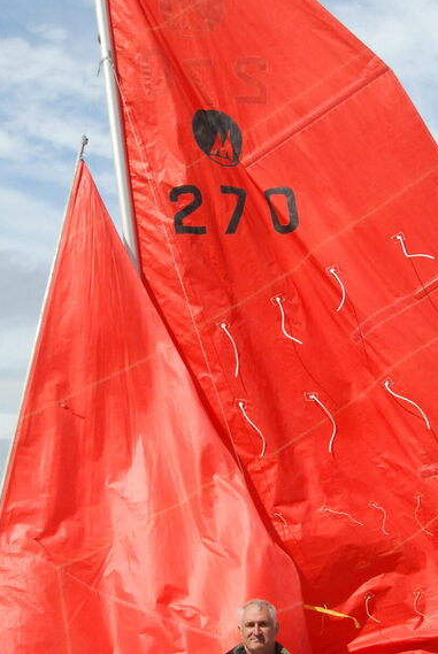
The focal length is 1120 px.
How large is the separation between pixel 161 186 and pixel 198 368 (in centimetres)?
115

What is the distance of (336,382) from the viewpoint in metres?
6.92

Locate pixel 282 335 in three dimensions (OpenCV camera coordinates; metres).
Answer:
(0.39, 0.05, 6.90)

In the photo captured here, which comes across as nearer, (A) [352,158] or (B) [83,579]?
(B) [83,579]

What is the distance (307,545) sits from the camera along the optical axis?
6.66m

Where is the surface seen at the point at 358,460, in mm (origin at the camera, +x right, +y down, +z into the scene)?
(856, 820, 6849)

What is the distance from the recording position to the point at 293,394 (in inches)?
270

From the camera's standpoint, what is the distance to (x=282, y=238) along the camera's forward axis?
704 cm

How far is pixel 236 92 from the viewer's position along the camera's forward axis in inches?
282

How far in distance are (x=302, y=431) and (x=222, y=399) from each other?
0.54 metres

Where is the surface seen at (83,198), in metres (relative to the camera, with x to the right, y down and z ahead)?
(-0.79, -0.75, 6.67)

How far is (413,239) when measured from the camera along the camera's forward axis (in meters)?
7.19

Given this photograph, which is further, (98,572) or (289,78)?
(289,78)

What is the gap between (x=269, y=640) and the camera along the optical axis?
17.5 feet

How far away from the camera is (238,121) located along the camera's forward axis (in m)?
7.13

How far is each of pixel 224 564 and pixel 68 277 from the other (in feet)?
6.10

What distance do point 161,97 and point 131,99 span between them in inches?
7.4

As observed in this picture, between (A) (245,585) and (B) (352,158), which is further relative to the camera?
(B) (352,158)

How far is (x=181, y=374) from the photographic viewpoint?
6.54 meters

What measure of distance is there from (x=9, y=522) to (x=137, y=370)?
1115 mm

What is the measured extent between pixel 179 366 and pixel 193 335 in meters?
0.34
